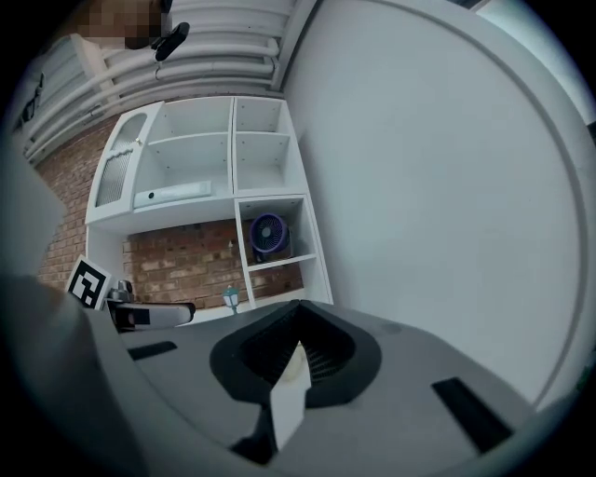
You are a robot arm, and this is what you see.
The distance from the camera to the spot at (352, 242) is 56.4 cm.
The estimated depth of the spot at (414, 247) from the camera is 33.0 cm.
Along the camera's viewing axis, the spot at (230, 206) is 53.1 cm out.
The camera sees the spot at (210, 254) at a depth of 67.7 cm.
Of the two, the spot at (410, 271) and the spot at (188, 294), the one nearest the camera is the spot at (410, 271).
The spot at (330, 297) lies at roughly 52.1 cm from the camera.
